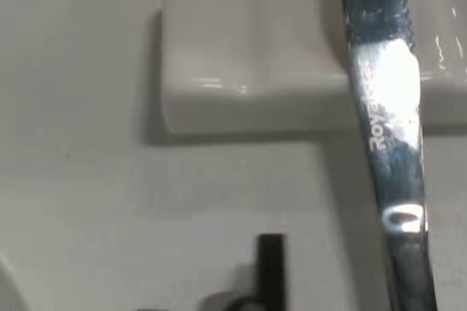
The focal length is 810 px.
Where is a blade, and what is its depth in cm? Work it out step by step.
Location: (382, 63)
Edge pixels: (360, 115), (417, 109)
Span in pixels = √((417 - 360)² + (115 - 109)²) = 57 px
True span ≈ 1.4 cm
Depth = focal length × true span / span in pixels = 810 × 1.4 / 57 = 19.9 cm
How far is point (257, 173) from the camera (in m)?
0.21
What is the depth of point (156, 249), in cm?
20.3
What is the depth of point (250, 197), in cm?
21.0
